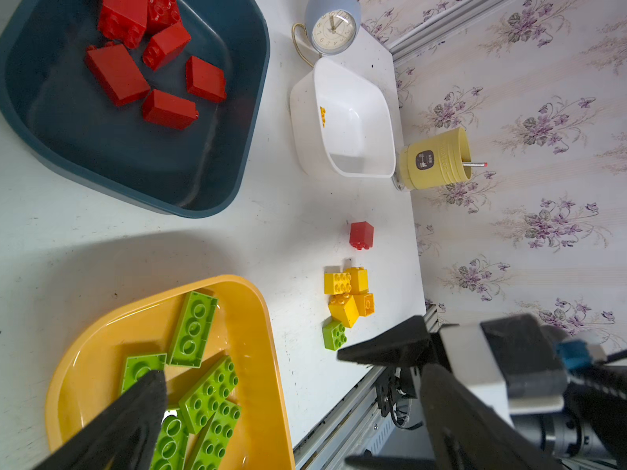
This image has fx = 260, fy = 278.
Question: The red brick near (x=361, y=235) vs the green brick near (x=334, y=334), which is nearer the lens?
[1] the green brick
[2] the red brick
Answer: 1

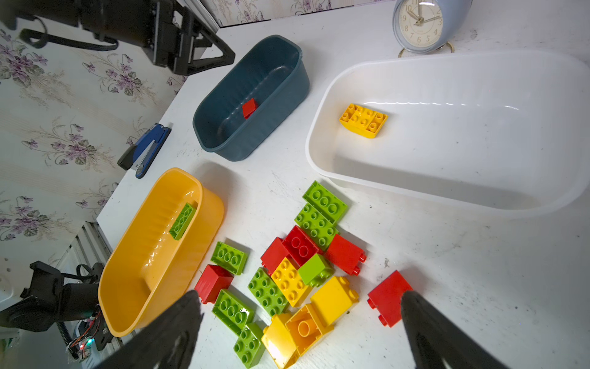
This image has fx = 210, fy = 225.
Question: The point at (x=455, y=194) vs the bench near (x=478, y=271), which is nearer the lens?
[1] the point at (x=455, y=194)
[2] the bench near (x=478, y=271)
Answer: 2

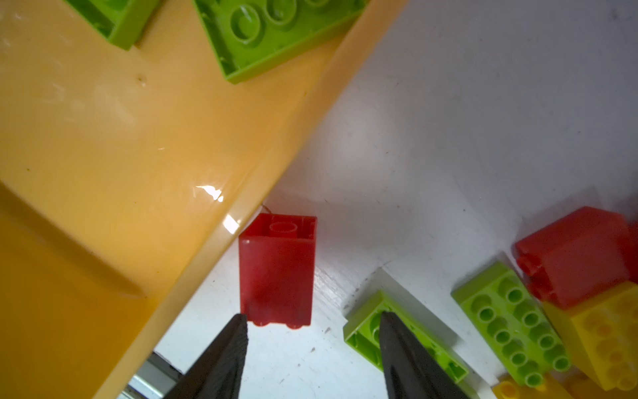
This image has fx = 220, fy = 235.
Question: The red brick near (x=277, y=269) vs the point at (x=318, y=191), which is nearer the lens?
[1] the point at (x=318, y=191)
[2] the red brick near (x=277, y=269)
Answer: 2

